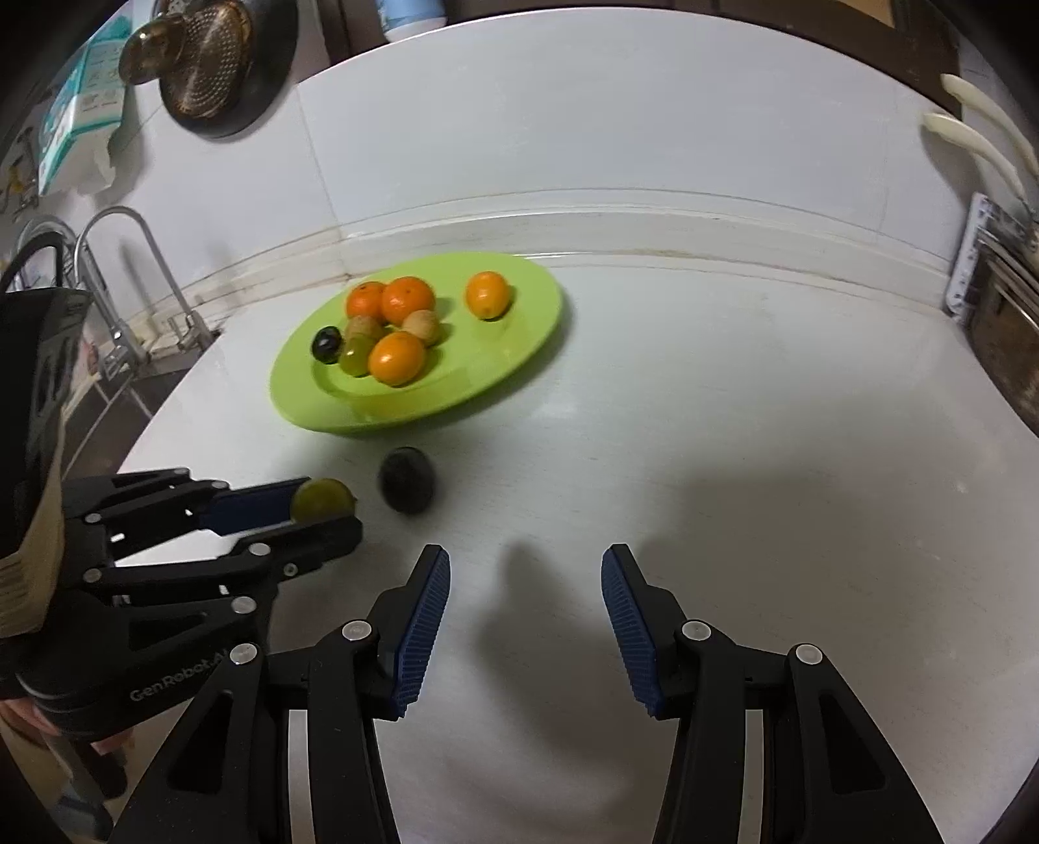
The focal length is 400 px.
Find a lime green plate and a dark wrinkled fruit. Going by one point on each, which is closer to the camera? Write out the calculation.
Lime green plate: pixel (474, 356), depth ≈ 23.6 cm
Dark wrinkled fruit: pixel (406, 472), depth ≈ 16.5 cm
Comparison: 16.5 < 23.6
Closer to the camera: dark wrinkled fruit
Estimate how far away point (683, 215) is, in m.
0.286
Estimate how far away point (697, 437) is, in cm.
18.4
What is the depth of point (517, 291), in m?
0.270
